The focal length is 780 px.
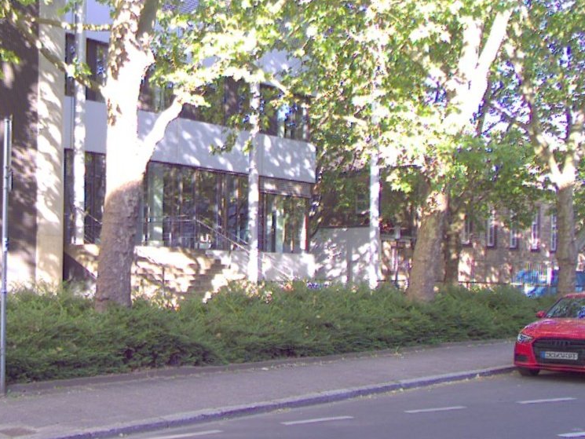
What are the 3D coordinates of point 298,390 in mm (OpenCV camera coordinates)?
(65, 2154, 10382)

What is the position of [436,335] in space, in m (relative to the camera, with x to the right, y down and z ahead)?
(2.86, 2.33, 17.08)

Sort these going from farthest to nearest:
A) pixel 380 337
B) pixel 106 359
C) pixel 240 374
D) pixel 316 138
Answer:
pixel 316 138 → pixel 380 337 → pixel 240 374 → pixel 106 359

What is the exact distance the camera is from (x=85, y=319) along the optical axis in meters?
10.7

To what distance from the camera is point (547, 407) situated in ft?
33.7

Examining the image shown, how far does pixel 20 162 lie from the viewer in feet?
59.9

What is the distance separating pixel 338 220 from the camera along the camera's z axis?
51.3 m

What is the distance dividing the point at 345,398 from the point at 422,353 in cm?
512

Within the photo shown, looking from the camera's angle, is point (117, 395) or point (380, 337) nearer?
point (117, 395)

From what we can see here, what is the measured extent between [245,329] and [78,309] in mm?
2960

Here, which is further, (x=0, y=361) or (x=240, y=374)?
(x=240, y=374)

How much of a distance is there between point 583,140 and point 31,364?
72.7 ft

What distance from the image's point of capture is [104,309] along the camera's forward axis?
35.0 feet

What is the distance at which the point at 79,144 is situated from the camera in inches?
821

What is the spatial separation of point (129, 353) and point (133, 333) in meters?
0.68

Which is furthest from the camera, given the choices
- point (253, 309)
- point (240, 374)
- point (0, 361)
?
point (253, 309)

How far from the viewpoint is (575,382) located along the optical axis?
42.4 feet

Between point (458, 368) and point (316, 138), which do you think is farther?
point (316, 138)

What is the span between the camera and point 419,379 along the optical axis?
12467 mm

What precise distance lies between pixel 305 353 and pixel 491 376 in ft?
9.72

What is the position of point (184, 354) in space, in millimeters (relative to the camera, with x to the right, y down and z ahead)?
(-1585, 1926, 11459)

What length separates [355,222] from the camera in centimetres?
4542

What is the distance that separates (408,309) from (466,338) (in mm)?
1777
